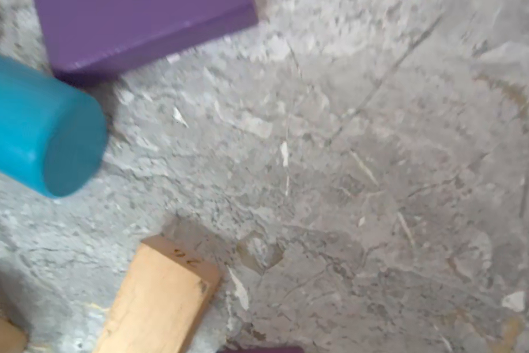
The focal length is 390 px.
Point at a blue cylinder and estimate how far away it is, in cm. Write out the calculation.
Location: (24, 123)
Edges: (3, 172), (48, 76)
Size in pixels = √((48 - 3)² + (172 - 76)²) = 106 px
Physical size ≈ 2.7 cm
Distance = focal length · physical size / size in pixels = 390 · 2.7 / 106 = 9.9 cm
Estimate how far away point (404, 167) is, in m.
0.11
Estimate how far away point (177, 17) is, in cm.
10.4
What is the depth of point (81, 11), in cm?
10.7
